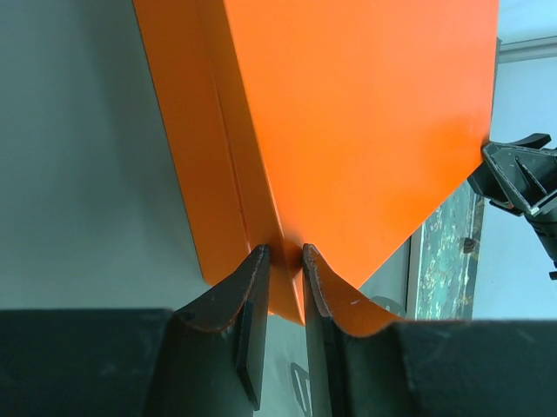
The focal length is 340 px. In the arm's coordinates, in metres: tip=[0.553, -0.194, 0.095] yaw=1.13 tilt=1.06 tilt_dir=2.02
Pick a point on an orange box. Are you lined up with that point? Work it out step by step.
Orange box: pixel (325, 122)
Spot straight below the gripper: (285, 252)
Offset right in the image ≈ 0.021 m
Offset up in the image ≈ 0.058 m
Image right, in the arm's axes = (cos(yaw), sin(yaw)) = (cos(1.13), sin(1.13)) = (0.427, 0.904)
Image up, in the arm's axes = (-sin(yaw), cos(yaw)) = (-0.904, 0.427)
Move = offset right × image right + offset up × image up = 0.021 × (0.427, 0.904) + 0.058 × (-0.904, 0.427) = (-0.043, 0.044) m
Goal = tip + move = (0.553, -0.194) + (-0.043, 0.044) = (0.510, -0.150) m
Distance to move = √((-0.043)² + 0.044²) = 0.062 m
Lined up (within 0.02 m)? 0.062 ≥ 0.02, so no
